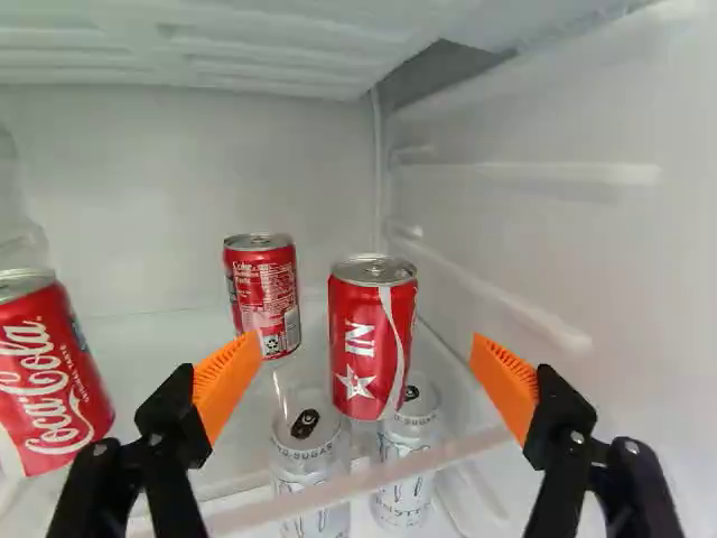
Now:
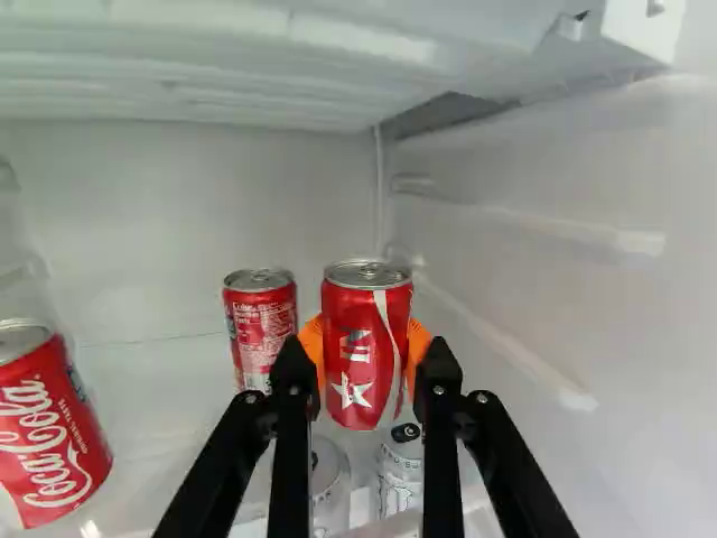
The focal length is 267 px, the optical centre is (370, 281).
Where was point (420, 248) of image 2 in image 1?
[419, 218]
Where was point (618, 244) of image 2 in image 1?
[614, 182]
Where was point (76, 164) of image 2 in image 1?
[74, 132]
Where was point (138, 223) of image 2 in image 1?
[136, 194]
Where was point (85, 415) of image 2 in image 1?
[86, 364]
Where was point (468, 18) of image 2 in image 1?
out of view
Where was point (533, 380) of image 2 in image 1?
[530, 332]
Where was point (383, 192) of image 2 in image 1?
[382, 164]
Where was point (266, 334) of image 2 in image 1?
[266, 295]
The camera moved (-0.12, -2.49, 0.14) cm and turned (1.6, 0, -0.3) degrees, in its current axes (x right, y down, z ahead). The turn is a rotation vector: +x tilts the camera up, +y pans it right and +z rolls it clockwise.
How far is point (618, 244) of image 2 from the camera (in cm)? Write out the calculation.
Match in image 1: (614, 182)
Lens distortion: small
With the camera's turn undone = (614, 182) rotated by (-1.6, 0, 0.3) degrees = (612, 192)
Disparity in y = 192 - 244 = -52 px
Pixels from centre = 192 - 281 = -89 px
Depth = (focal length * move down - pixels from centre * move ahead) / disparity = (267 * (-2.49) - (-89) * 0.14) / (-52) = (-664.83 - (-12.46)) / (-52) = -652.37 / (-52) = 12.5 cm
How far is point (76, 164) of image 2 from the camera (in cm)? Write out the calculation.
Match in image 1: (74, 132)
Lens distortion: too large to triangulate
Depth ≈ 24.7 cm
